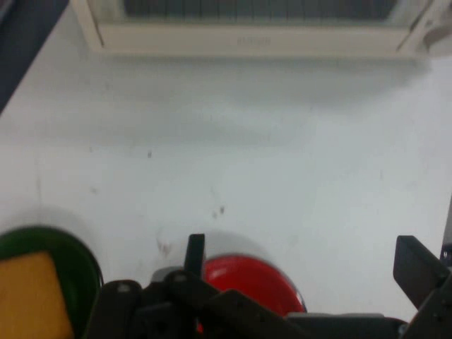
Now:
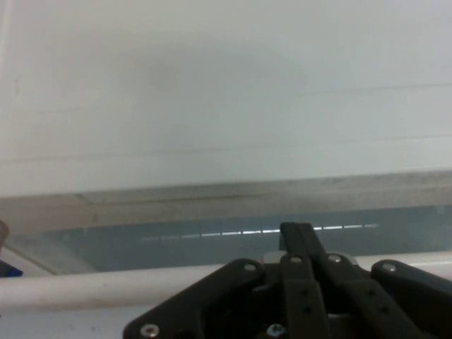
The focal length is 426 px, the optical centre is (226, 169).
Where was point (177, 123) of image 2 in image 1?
out of view
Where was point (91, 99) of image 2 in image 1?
out of view
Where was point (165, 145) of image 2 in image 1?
out of view
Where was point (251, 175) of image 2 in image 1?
out of view
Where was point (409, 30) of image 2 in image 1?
out of view
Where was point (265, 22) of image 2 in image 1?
out of view
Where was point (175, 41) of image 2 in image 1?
out of view
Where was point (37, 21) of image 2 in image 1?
out of view
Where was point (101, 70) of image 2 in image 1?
out of view
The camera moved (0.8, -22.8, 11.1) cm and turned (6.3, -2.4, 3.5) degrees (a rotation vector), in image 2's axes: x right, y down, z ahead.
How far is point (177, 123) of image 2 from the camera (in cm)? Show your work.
Match in image 1: out of view, so can't triangulate
Depth by eye ≈ 24.3 cm
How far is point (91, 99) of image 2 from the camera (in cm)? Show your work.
Match in image 1: out of view, so can't triangulate
Depth by eye ≈ 25.1 cm
